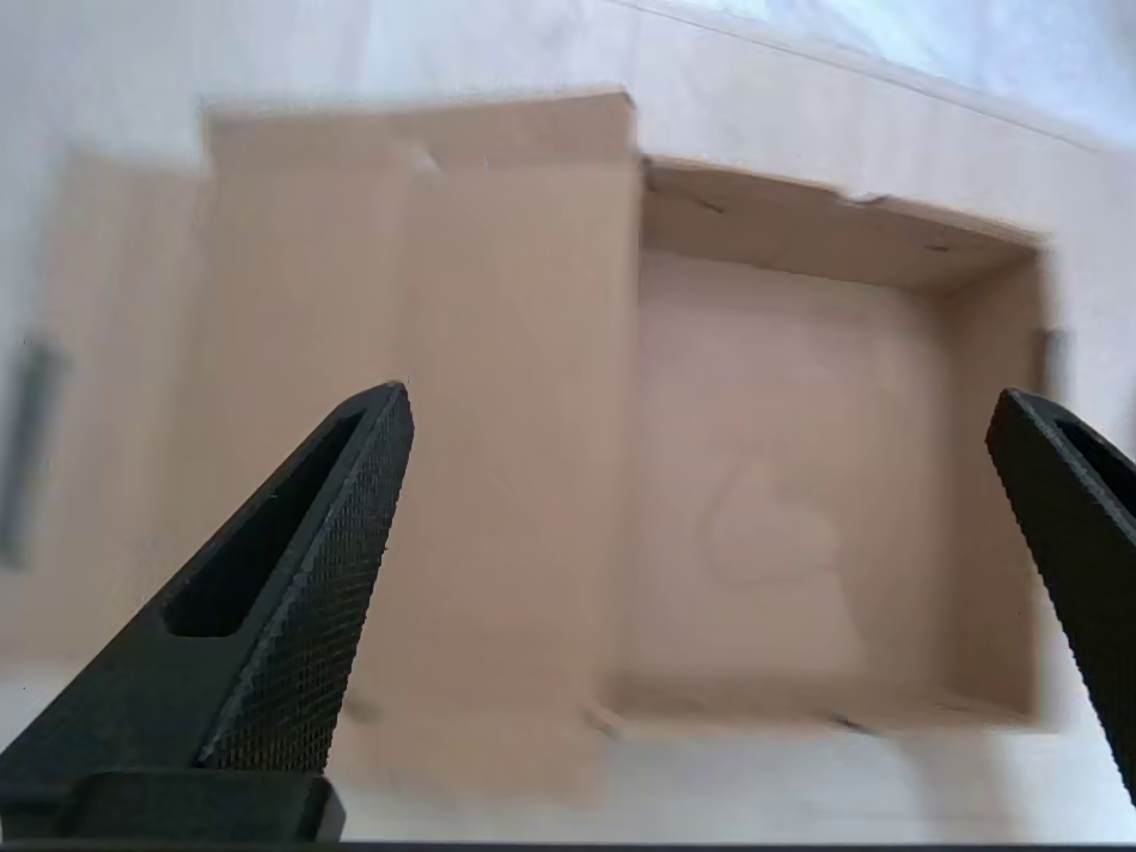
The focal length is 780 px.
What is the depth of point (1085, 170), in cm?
73.2
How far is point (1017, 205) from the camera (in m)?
0.708
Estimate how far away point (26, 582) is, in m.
0.517
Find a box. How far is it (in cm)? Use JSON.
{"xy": [703, 348], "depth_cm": 61.4}
